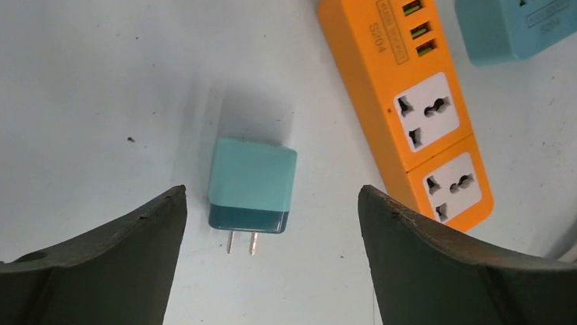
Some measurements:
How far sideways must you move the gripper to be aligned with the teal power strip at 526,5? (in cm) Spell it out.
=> right: fourteen centimetres
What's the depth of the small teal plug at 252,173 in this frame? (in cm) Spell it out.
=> sixteen centimetres
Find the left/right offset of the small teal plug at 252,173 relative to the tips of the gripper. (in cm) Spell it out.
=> left: one centimetre
